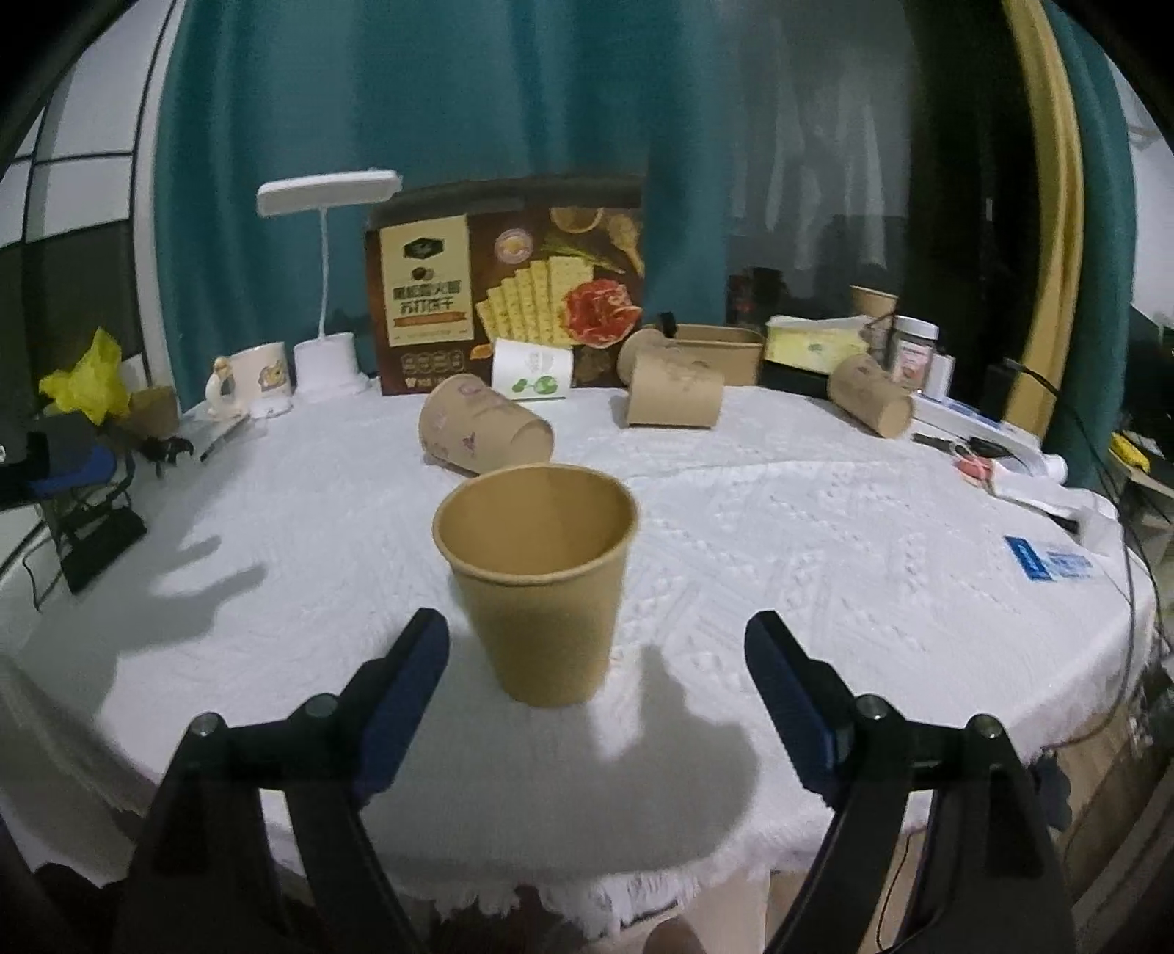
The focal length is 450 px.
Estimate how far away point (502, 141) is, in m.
0.461
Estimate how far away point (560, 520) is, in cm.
18.0
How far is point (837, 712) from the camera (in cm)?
6.9
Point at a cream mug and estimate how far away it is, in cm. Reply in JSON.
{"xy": [254, 379], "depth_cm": 46.8}
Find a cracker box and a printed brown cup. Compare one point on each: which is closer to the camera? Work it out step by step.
Cracker box: pixel (507, 283), depth ~ 46.1 cm
Printed brown cup: pixel (481, 434), depth ~ 29.7 cm
Comparison: 29.7 < 46.1
Closer: printed brown cup
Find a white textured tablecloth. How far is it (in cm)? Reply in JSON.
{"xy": [844, 558], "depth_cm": 24.2}
